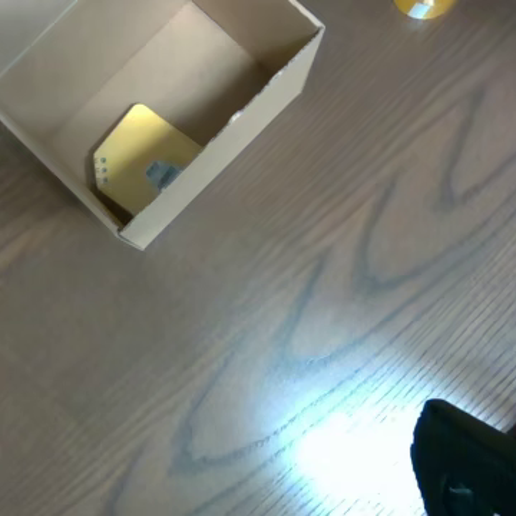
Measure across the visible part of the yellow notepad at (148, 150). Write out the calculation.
Actual size ≈ 7.9 cm
Edges: (110, 197), (170, 124)
Size in pixels = sqrt((170 - 110)^2 + (197 - 124)^2) = 94 px
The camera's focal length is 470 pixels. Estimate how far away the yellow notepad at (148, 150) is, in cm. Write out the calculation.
Depth = focal length * actual size / size in pixels = 470 * 7.9 / 94 = 39.5 cm
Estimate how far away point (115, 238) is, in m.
0.397
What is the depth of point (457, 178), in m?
0.383
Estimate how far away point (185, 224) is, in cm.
39.4
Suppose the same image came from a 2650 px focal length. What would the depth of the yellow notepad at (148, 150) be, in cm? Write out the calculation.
Depth = focal length * actual size / size in pixels = 2650 * 7.9 / 94 = 222.7 cm
